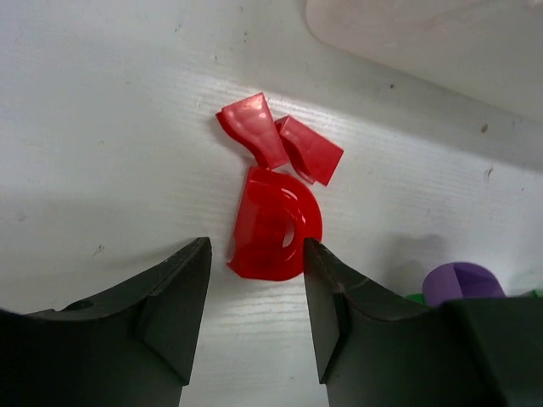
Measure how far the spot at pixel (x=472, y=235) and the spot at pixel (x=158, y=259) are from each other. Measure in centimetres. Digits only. 18.4
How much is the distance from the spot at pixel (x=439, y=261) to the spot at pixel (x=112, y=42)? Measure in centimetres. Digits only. 20.3
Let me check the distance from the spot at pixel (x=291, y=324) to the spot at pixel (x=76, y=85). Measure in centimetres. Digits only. 14.5
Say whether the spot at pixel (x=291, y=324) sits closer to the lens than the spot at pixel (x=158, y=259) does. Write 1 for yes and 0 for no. 0
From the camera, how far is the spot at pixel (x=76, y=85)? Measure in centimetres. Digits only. 12.8
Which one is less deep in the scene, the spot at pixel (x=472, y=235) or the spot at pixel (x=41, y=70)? spot at pixel (x=41, y=70)
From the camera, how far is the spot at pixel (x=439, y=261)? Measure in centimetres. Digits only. 19.9
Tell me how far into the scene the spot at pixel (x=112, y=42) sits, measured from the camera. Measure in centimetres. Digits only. 13.1
